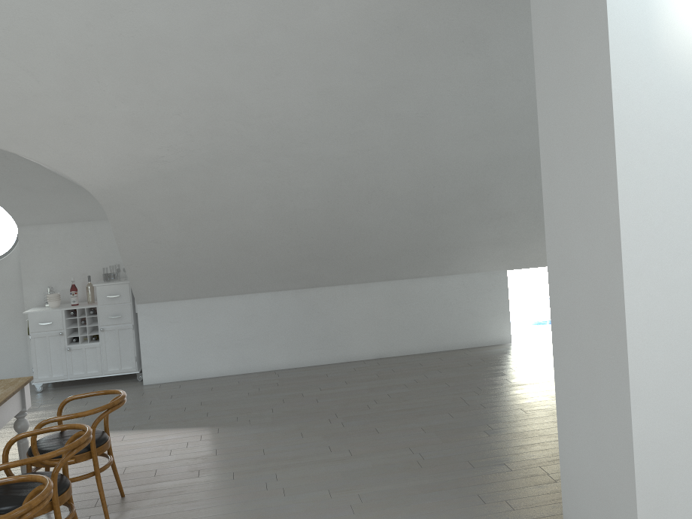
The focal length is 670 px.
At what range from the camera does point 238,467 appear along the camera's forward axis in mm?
4886

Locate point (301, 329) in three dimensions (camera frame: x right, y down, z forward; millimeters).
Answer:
(-520, 806, 7800)

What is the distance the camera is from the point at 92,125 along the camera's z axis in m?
5.13

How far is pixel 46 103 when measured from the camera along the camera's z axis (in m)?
4.87

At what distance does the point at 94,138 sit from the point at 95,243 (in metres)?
3.08

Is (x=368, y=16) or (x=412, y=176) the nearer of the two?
(x=368, y=16)

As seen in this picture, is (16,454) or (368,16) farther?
(16,454)

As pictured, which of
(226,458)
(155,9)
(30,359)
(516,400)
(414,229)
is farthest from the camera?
(30,359)

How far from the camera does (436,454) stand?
4831mm

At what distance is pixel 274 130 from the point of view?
5487 mm

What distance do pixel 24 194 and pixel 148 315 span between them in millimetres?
1957

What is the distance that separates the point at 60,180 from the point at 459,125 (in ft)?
14.7

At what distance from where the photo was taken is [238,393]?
6.88m

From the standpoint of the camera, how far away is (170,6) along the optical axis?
4348 mm

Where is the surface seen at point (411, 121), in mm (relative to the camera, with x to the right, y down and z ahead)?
(564, -1182, 5655)

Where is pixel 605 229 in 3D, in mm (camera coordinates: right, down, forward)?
(1161, -136, 2962)

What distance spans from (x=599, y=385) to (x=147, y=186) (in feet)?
13.6

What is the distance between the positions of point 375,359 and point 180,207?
307 centimetres

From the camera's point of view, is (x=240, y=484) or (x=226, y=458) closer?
(x=240, y=484)

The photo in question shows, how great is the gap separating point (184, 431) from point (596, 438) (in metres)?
3.69

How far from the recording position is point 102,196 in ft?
19.2

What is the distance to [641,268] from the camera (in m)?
2.88

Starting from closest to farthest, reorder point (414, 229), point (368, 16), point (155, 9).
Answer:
point (155, 9) → point (368, 16) → point (414, 229)
